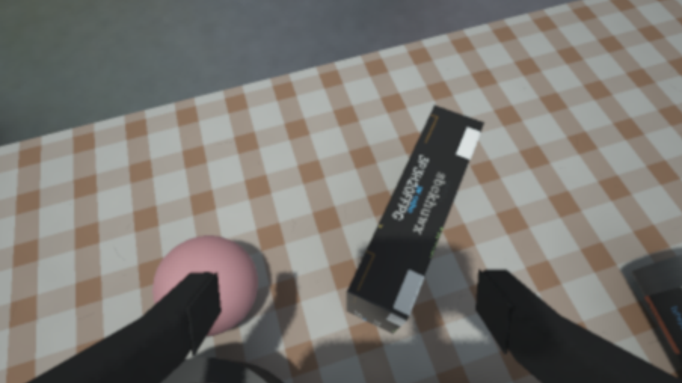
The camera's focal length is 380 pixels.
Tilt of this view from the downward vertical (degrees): 27
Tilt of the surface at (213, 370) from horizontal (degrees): 0
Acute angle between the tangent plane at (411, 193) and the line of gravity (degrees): 90
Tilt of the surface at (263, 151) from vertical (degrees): 90
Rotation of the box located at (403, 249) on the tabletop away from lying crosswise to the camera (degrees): 64
